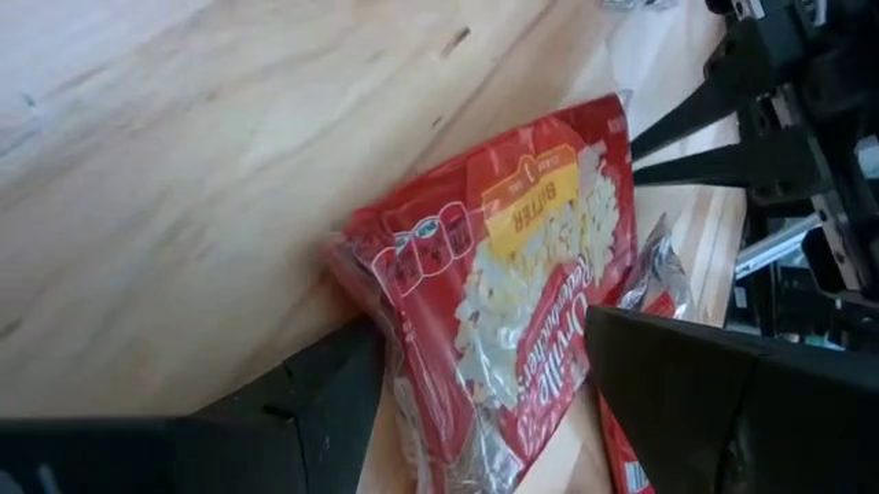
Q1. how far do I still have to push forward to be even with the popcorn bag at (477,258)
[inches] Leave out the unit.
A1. 0.6

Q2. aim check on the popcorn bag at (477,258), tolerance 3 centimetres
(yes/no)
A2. Yes

